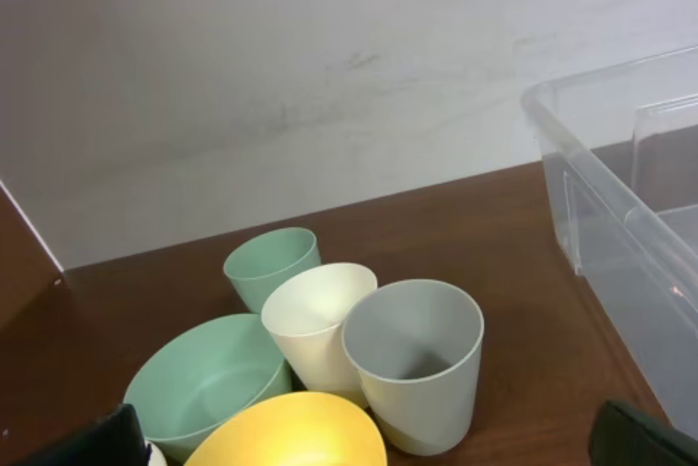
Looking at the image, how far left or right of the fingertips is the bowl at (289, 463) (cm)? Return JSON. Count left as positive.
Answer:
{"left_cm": 5.1}
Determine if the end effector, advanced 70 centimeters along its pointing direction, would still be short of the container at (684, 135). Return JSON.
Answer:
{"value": false}
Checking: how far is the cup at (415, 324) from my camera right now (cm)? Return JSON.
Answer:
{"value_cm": 28.9}
